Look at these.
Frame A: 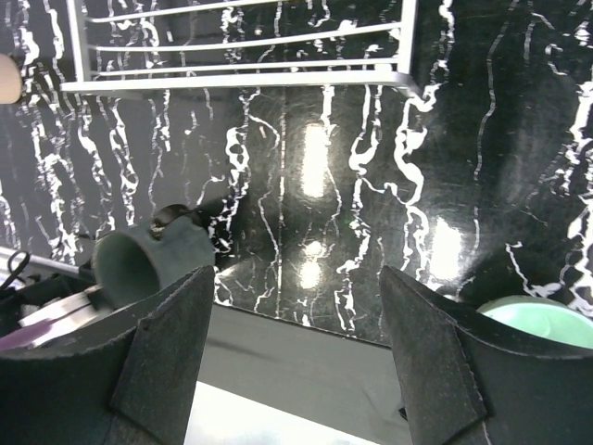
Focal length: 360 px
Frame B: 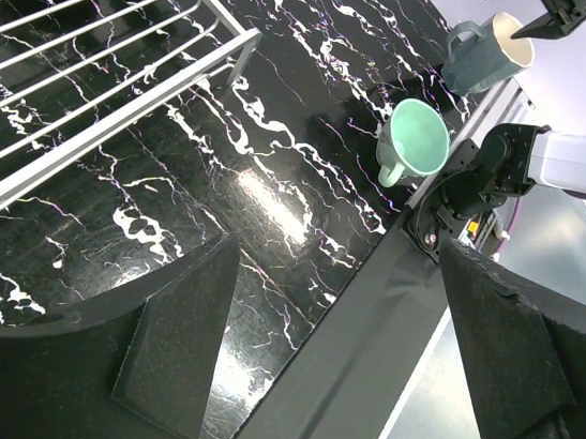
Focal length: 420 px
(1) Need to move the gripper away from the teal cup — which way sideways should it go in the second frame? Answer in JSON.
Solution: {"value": "left"}
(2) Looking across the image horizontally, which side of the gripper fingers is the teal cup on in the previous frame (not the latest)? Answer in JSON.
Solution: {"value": "left"}
